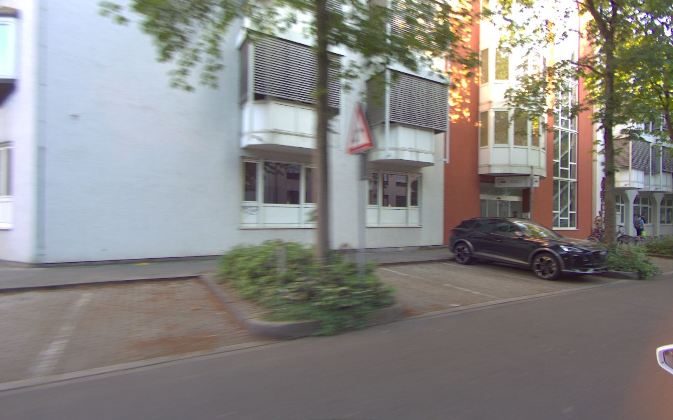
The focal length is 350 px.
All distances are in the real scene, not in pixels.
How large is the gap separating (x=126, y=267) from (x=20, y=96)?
472 centimetres

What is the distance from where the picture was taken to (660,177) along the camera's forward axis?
2420 cm

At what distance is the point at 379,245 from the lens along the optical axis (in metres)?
13.2

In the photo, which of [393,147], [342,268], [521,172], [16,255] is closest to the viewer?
[342,268]

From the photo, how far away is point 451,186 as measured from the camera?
15.6 metres

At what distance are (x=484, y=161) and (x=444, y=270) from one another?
850cm

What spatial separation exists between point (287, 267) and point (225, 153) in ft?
19.5

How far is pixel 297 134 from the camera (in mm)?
10219

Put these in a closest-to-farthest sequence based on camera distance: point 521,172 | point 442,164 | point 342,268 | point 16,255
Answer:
point 342,268, point 16,255, point 442,164, point 521,172

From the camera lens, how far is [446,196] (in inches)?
607

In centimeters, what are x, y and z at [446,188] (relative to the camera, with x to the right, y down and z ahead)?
(480, -103, 1539)

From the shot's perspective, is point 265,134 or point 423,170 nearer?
point 265,134

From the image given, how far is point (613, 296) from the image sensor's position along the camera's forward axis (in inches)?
264

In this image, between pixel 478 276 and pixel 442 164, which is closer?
pixel 478 276

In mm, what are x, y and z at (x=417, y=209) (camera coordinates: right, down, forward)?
(3277, -135, 14321)

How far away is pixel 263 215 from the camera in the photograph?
11022mm

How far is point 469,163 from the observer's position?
16.2m

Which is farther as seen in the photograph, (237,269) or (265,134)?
(265,134)

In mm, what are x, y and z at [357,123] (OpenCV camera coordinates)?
(281, -1337, 5365)

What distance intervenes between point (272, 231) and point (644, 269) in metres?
10.8

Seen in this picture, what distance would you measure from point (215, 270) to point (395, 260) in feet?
17.4

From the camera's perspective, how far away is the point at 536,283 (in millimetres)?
8013

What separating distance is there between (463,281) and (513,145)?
10479 millimetres
